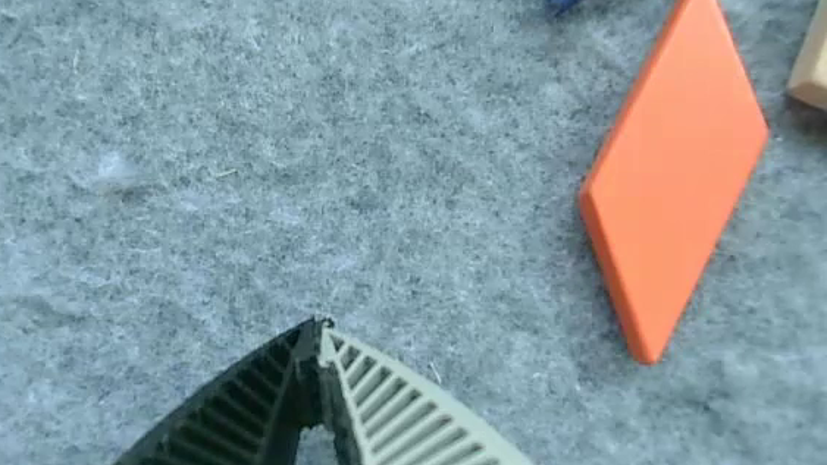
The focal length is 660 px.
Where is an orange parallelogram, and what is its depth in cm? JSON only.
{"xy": [669, 176], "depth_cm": 12.2}
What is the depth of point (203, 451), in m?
0.09
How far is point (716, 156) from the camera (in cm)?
12.2
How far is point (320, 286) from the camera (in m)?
0.13
